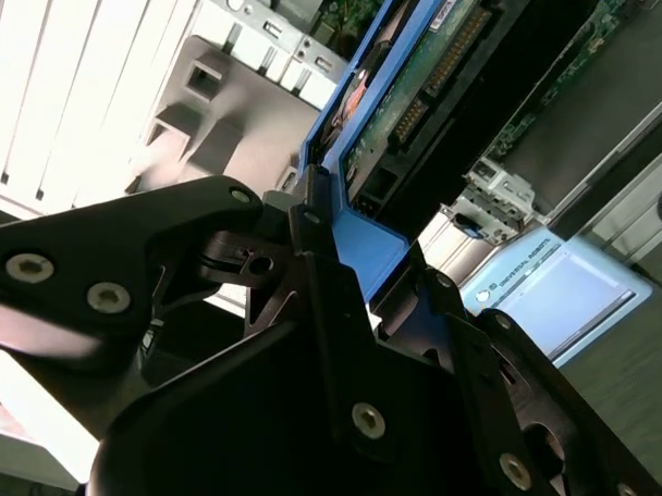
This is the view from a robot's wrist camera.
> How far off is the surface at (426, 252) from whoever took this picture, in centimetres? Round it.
56 cm
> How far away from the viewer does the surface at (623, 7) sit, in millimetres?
396 mm
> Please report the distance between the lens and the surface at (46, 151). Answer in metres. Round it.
0.47 m
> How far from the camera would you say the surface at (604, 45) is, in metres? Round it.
0.41 m
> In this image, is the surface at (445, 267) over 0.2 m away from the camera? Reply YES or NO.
YES
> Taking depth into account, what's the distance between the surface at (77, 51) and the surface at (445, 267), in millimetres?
486 mm
